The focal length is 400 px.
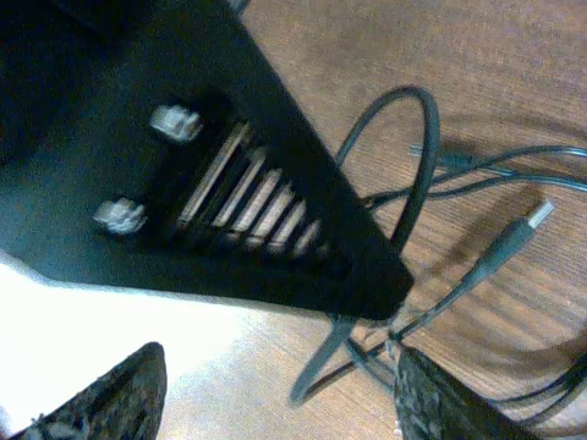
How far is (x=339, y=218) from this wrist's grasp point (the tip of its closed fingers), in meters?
0.038

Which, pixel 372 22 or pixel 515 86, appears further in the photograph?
pixel 372 22

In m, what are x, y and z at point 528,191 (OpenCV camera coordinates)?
(0.108, -0.013, 0.184)

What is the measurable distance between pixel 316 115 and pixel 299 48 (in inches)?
1.74

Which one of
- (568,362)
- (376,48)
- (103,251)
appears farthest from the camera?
(376,48)

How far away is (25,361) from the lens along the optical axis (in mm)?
350

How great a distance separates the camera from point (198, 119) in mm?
76

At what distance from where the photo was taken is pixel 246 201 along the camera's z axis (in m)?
0.087

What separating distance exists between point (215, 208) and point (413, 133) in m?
0.151

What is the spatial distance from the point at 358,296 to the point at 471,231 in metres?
0.125

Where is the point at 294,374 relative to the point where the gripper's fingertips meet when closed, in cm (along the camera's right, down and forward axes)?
(0.3, 5.6, 13.7)

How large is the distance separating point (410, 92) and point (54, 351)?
342mm

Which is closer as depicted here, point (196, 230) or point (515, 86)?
point (196, 230)

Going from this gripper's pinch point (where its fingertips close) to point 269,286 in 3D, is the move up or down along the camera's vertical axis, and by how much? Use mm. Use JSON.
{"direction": "up", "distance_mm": 20}

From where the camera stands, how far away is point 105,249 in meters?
0.076

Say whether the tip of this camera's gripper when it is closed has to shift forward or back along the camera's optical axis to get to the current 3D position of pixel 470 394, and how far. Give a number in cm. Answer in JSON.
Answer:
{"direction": "back", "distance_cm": 2.5}

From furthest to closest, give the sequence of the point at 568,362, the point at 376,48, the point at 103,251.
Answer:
1. the point at 376,48
2. the point at 568,362
3. the point at 103,251

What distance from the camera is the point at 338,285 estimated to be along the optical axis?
90mm

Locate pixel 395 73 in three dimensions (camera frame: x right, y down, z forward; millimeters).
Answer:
(54, -78, 213)

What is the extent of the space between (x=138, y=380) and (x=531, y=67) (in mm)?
205

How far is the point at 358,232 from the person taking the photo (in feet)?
0.289

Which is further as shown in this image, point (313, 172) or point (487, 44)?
point (487, 44)

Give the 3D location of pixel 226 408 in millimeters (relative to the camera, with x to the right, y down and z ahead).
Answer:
(-43, 121, 252)

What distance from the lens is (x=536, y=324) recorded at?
180 mm

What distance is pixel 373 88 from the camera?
217 mm

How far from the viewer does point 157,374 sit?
8.8 centimetres

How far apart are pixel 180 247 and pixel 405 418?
0.061m
